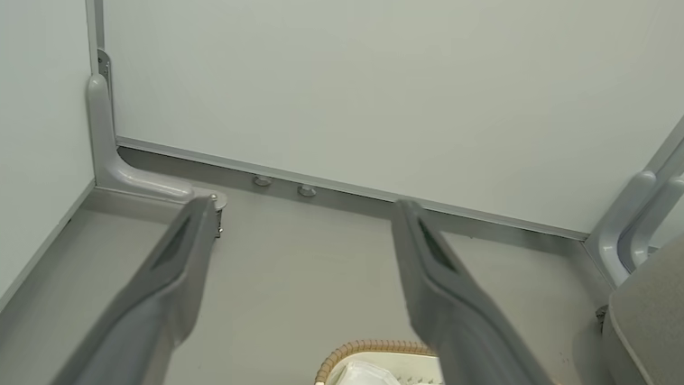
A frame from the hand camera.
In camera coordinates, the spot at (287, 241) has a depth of 831 mm.
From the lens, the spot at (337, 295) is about 751 mm away.
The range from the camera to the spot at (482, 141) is 830 mm.
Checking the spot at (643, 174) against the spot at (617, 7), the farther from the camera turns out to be the spot at (643, 174).
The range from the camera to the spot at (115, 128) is 807 mm.
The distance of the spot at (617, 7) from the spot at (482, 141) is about 274 mm.
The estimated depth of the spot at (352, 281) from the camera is 786 mm.
